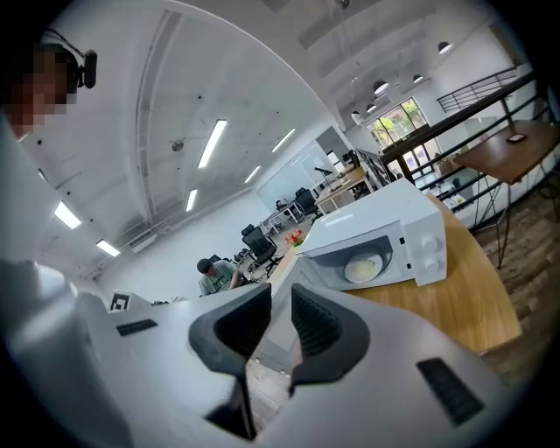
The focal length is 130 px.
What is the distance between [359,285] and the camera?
1.394 feet

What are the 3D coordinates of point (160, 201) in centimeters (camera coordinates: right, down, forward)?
(-391.9, -66.3, 340.8)

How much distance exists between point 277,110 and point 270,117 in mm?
313

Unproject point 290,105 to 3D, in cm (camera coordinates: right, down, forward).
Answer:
(30.3, -372.7, 340.2)

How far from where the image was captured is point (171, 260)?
3.71 metres

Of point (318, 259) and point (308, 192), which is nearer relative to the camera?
point (318, 259)

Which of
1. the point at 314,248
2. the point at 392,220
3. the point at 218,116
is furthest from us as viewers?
the point at 218,116

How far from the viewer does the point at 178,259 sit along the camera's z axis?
152.62 inches

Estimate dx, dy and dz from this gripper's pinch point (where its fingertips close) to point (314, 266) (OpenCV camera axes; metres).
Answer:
(0.140, 0.121, 0.386)

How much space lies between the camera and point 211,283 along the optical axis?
159.7cm

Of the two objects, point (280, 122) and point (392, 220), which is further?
point (280, 122)

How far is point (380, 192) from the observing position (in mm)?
440

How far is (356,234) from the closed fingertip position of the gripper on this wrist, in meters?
0.33

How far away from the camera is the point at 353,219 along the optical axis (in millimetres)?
423

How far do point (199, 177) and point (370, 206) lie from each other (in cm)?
496.8

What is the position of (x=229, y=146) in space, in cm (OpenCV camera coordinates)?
(-160.7, -238.5, 368.9)

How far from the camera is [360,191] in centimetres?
284.7

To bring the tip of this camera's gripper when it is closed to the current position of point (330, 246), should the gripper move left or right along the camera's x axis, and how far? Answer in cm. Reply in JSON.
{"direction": "right", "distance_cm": 16.5}

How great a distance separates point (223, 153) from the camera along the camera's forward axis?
378.3cm

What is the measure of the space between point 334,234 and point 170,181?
4.44 meters

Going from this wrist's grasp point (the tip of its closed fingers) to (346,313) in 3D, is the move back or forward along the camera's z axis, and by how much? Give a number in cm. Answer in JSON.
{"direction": "back", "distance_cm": 4.9}

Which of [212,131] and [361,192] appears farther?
[361,192]

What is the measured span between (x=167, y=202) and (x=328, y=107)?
536.1cm

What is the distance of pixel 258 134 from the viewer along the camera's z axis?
403.6 centimetres

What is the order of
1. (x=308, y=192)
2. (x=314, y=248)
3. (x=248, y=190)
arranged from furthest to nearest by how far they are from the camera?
(x=248, y=190)
(x=308, y=192)
(x=314, y=248)

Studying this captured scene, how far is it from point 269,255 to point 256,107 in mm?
3723

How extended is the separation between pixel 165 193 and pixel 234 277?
12.409 ft
